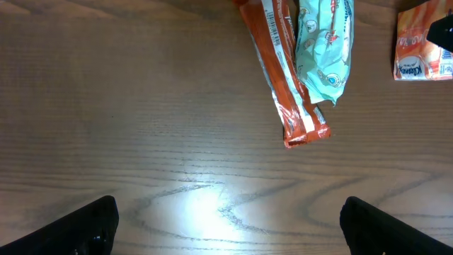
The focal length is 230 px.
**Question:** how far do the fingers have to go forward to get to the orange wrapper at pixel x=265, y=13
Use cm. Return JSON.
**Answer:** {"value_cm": 16.8}

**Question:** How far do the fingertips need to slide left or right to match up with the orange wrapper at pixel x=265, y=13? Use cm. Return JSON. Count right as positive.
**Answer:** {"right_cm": 3.5}

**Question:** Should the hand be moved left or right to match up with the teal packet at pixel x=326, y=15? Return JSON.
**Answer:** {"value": "right"}

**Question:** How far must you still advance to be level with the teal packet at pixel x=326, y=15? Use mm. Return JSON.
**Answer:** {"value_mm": 159}

